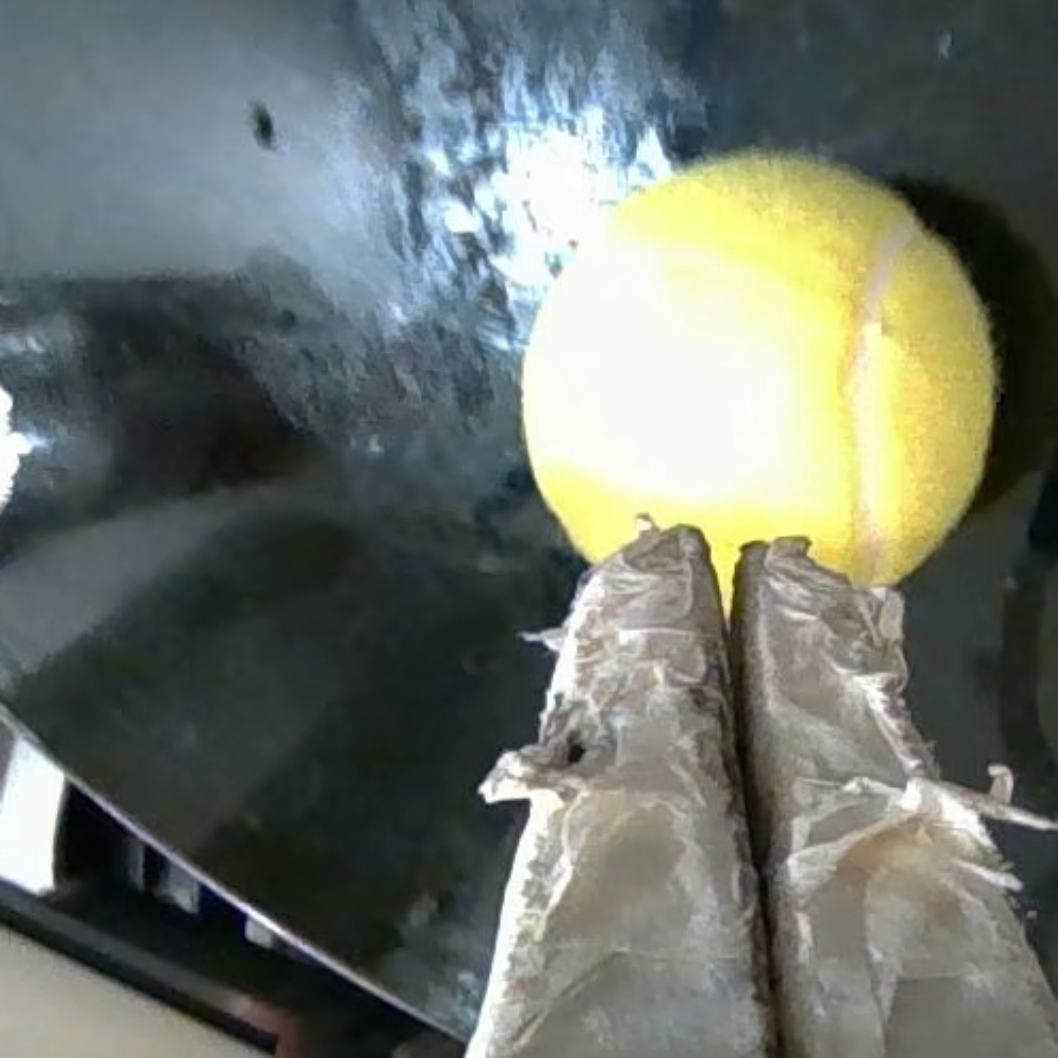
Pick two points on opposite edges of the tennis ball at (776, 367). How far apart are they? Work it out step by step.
True size: about 6.6 cm
Endpoints: (522, 364), (999, 371)
Size in the image = sqrt((999 - 522)^2 + (371 - 364)^2) = 477 px
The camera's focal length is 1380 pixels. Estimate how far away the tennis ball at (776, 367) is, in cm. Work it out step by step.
Depth = focal length * true size / size in the image = 1380 * 6.6 / 477 = 19.1 cm
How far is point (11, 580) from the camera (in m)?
0.328
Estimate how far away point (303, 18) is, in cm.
25.9
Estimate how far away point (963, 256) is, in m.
0.214
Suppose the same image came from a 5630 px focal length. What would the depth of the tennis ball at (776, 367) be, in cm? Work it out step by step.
Depth = focal length * true size / size in the image = 5630 * 6.6 / 477 = 77.9 cm
